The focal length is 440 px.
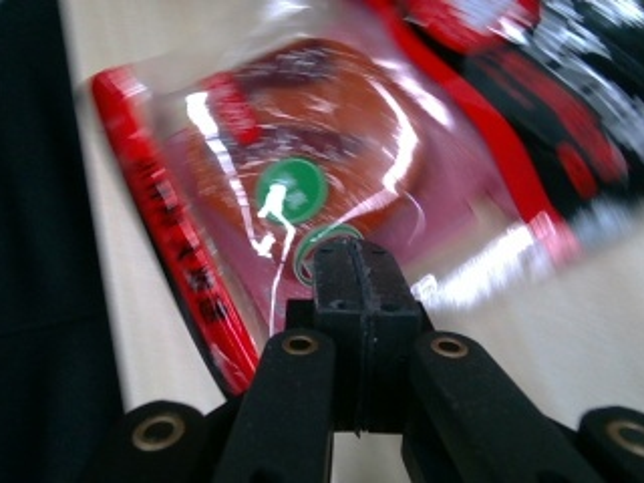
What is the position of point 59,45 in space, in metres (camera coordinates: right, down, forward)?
(-0.128, -0.095, 0.206)

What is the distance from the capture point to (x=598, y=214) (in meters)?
0.117

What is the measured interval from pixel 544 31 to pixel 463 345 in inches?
4.11

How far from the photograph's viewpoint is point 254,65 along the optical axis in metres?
0.145

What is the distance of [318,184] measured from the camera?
0.426 feet

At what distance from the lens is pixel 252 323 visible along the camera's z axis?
4.17 inches

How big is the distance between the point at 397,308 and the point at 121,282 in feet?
0.302

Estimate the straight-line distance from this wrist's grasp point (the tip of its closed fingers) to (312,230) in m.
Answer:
0.016

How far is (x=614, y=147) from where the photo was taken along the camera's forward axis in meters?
0.118

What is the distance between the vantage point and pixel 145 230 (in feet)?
0.439

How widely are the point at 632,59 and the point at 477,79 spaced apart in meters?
0.040

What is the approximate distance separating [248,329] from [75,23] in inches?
5.74

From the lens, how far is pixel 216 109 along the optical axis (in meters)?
0.142

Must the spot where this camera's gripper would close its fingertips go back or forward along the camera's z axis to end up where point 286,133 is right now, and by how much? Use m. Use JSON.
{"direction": "forward", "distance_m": 0.023}

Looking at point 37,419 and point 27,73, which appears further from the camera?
point 27,73

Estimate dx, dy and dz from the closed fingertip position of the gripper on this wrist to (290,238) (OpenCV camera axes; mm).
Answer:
(-14, -7, 13)

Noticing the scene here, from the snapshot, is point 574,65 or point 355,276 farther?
point 574,65

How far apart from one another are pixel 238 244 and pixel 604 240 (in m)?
0.098

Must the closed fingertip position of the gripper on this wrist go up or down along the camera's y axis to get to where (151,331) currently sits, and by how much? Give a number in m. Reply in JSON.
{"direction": "down", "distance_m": 0.019}

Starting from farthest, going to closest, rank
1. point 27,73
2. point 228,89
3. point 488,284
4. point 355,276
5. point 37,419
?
point 27,73 > point 37,419 > point 228,89 > point 488,284 > point 355,276

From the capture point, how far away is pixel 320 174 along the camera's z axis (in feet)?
0.428

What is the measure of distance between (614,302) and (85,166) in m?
0.212

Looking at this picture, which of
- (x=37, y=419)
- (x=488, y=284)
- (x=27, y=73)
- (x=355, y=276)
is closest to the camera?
(x=355, y=276)

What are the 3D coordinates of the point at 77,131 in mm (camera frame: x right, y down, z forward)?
(-117, -52, 203)

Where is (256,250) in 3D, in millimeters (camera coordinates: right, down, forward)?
(-19, 3, 128)

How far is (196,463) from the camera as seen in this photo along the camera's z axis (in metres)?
0.049

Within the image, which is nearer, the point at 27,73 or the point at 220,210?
the point at 220,210
